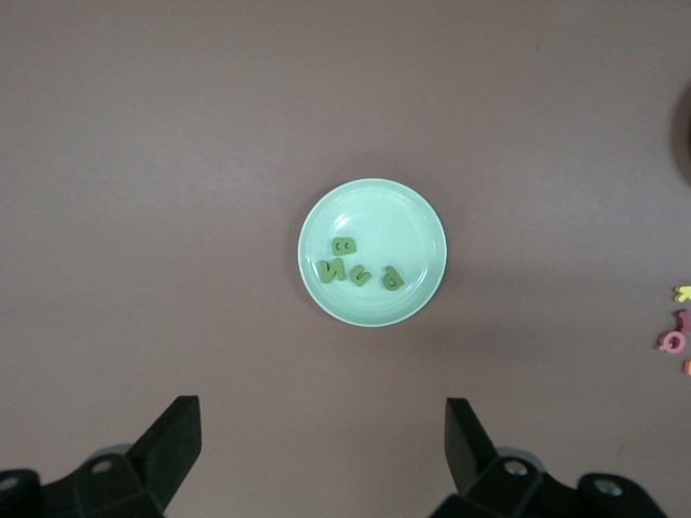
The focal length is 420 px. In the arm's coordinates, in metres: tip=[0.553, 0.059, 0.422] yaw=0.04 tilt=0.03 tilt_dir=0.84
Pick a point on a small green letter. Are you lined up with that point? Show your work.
Small green letter: at (392, 280)
Where the gripper would land: (336, 287)
Offset right in the picture ~ 0.078 m
Offset up in the picture ~ 0.009 m
Picture right, in the arm's axes = (cos(yaw), sin(yaw)) = (cos(0.04), sin(0.04)) = (0.999, 0.040)
Picture up, in the arm's axes = (-sin(yaw), cos(yaw)) = (-0.040, 0.999)
Move = offset right * picture right + offset up * picture up = 0.078 * (0.999, 0.040) + 0.009 * (-0.040, 0.999) = (0.078, 0.012) m
Target = tip + move = (0.553, 0.059) + (0.078, 0.012) = (0.631, 0.071) m
Length of the move = sqrt(0.078**2 + 0.012**2) = 0.079 m
Lined up (within 0.02 m)? 0.079 >= 0.02, so no
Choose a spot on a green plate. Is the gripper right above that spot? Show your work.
Green plate: at (373, 242)
Where the gripper would land: (336, 287)
Offset right in the picture ~ 0.053 m
Offset up in the picture ~ 0.062 m
Picture right, in the arm's axes = (cos(yaw), sin(yaw)) = (cos(0.04), sin(0.04)) = (0.999, 0.040)
Picture up, in the arm's axes = (-sin(yaw), cos(yaw)) = (-0.040, 0.999)
Move = offset right * picture right + offset up * picture up = 0.053 * (0.999, 0.040) + 0.062 * (-0.040, 0.999) = (0.050, 0.064) m
Target = tip + move = (0.553, 0.059) + (0.050, 0.064) = (0.603, 0.123) m
Length of the move = sqrt(0.050**2 + 0.064**2) = 0.081 m
Lined up (within 0.02 m)? 0.081 >= 0.02, so no
